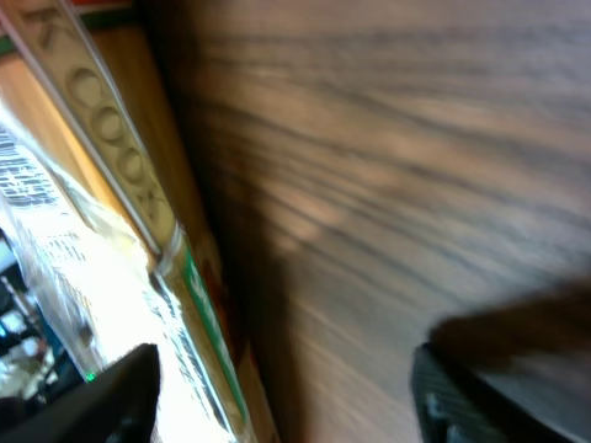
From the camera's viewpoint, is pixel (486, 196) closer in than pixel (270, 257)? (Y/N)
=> Y
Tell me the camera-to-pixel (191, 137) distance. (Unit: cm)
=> 12.8 cm
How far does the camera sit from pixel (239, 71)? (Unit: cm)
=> 9.8 cm
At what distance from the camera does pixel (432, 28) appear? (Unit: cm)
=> 6.3 cm
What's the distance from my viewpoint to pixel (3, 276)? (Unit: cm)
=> 254.2 cm
